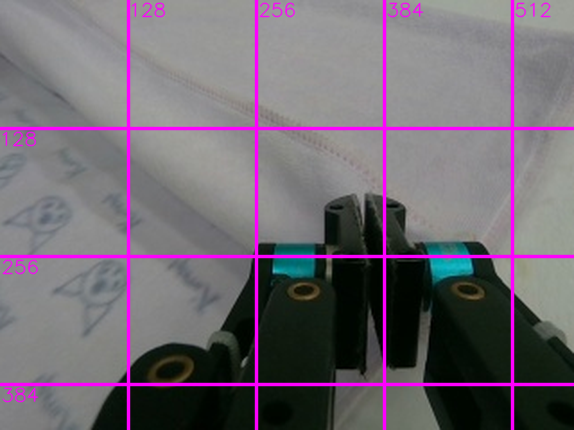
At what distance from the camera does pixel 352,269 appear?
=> 8cm
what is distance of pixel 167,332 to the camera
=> 14cm
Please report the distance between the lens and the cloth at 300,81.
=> 21cm
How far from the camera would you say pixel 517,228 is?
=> 14cm
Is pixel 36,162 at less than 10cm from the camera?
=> No
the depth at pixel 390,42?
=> 22cm
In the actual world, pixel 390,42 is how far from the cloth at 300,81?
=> 6cm
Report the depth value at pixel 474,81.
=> 19cm
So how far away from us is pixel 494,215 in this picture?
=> 15cm
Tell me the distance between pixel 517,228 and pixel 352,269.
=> 10cm
